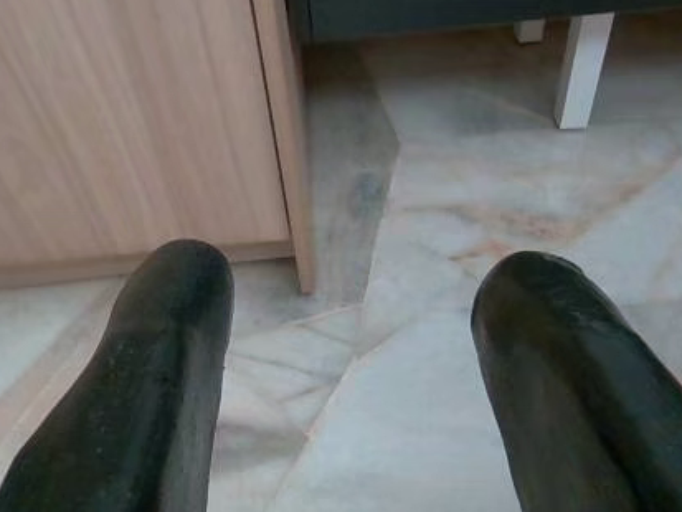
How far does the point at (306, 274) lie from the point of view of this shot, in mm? 754 millimetres
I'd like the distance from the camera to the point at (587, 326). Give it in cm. 7.9 centimetres
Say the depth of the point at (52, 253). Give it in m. 0.706 metres
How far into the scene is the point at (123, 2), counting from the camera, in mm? 510 millimetres
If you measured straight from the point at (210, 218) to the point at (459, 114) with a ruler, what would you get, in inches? 18.9 inches
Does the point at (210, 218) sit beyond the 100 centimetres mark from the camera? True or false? false
